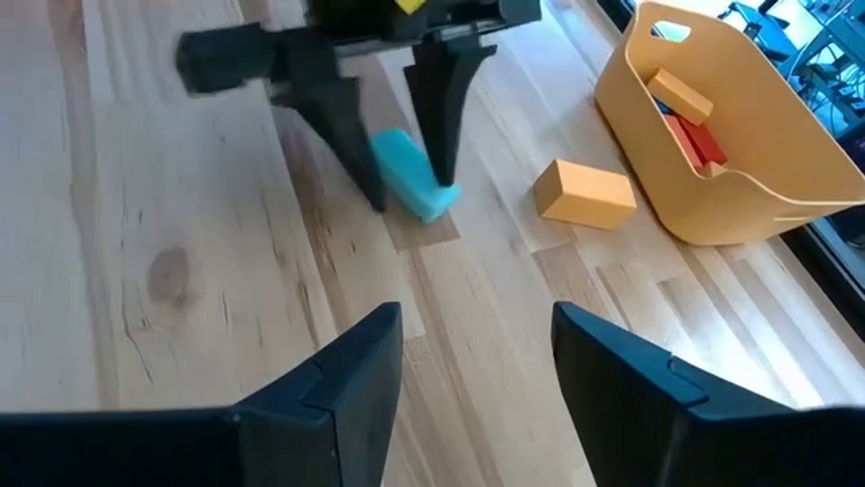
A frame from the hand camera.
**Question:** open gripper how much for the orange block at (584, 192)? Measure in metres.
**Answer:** Approx. 0.039 metres.

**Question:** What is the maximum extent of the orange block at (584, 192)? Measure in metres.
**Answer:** Approx. 0.069 metres.

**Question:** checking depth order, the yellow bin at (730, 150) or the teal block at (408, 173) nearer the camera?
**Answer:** The teal block.

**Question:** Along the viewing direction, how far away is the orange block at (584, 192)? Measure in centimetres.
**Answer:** Approx. 28.5 centimetres.

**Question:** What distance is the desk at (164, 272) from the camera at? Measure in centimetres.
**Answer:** Approx. 19.8 centimetres.

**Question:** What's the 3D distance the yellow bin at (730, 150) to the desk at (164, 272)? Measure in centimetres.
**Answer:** Approx. 45.5 centimetres.

